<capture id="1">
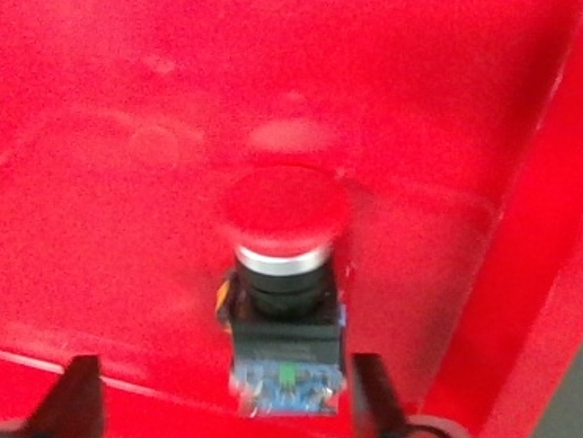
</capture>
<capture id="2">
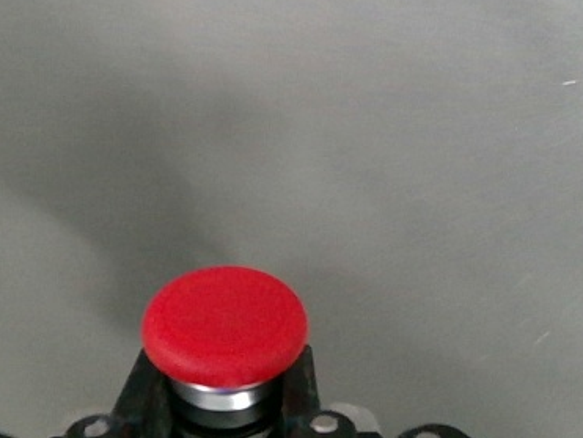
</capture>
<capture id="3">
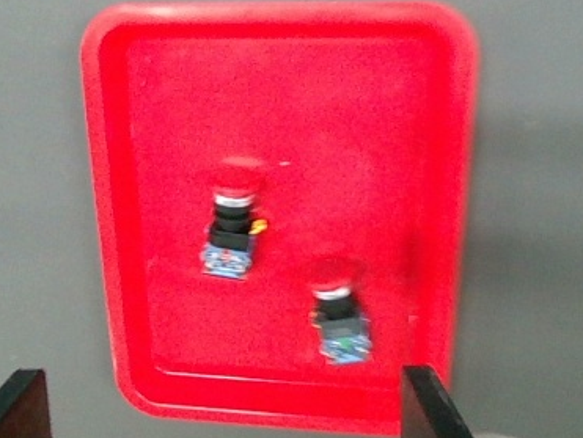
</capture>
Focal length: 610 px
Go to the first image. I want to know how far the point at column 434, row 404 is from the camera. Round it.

9 in

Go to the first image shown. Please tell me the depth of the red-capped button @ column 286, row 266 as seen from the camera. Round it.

7 in

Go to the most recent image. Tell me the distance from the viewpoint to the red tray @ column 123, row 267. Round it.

19 in

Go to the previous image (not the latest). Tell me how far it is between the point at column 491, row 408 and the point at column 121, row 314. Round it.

6 in

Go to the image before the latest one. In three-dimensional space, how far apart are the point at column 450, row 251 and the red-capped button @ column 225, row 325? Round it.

4 in

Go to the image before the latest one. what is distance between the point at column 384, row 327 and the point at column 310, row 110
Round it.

3 in

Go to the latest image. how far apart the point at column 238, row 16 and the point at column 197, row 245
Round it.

7 in

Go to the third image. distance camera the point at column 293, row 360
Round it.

20 in

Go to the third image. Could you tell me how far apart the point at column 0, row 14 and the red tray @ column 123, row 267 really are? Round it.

8 in

